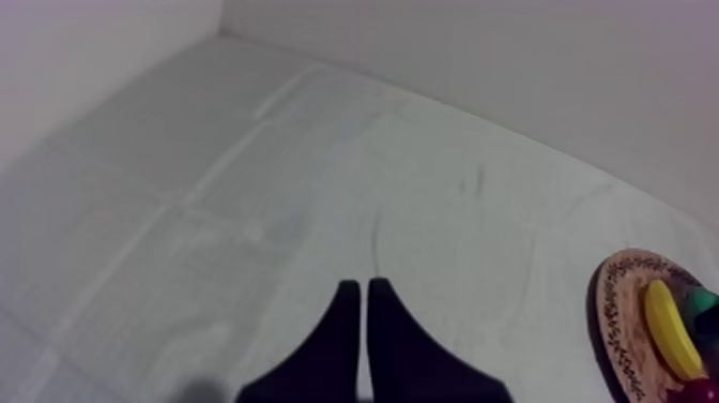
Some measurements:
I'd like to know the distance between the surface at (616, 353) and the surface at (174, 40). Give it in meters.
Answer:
about 0.731 meters
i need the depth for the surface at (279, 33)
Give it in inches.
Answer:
about 26.0 inches
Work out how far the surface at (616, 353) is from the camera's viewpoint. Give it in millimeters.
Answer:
about 335 millimeters
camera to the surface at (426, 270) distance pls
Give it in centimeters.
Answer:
about 38.7 centimeters
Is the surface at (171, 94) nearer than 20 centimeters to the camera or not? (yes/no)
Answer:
no
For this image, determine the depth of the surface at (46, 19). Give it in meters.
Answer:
about 0.331 meters
